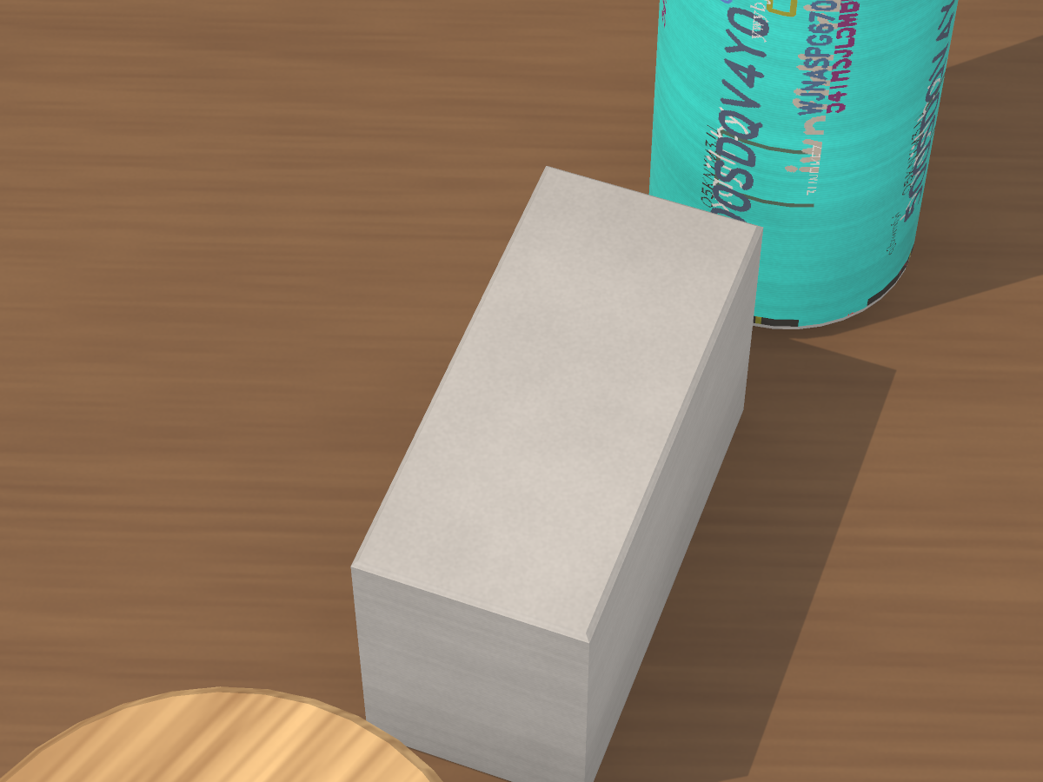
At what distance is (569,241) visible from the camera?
18.48 inches

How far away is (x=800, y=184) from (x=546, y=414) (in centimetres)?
7.5

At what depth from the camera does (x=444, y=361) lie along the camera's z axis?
1.721ft

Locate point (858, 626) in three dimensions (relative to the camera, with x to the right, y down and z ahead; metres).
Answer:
(0.061, 0.043, 0.489)

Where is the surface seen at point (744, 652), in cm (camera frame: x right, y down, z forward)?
(4.0, 4.7, 48.6)

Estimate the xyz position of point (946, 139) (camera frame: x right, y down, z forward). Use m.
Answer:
(0.088, -0.052, 0.558)

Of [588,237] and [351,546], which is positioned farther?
[351,546]

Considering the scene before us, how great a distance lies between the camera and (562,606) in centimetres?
42.6

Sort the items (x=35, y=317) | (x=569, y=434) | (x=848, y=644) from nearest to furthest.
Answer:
(x=569, y=434)
(x=848, y=644)
(x=35, y=317)

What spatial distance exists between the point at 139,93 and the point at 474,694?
17.7 centimetres

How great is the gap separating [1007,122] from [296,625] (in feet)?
0.610

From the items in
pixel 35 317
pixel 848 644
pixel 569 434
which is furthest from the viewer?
pixel 35 317

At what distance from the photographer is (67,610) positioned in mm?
492

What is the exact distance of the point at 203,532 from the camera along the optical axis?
19.75 inches

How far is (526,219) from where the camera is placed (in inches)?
18.59

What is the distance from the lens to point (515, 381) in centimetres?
45.2

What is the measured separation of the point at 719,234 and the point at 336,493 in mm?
91

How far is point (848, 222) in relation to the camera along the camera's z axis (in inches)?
19.68

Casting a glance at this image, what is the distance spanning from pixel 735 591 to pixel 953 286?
0.085 metres

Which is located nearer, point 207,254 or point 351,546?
point 351,546

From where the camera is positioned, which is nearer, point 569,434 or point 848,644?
point 569,434

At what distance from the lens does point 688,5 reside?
47.0 cm

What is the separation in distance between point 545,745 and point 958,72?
19.1 cm
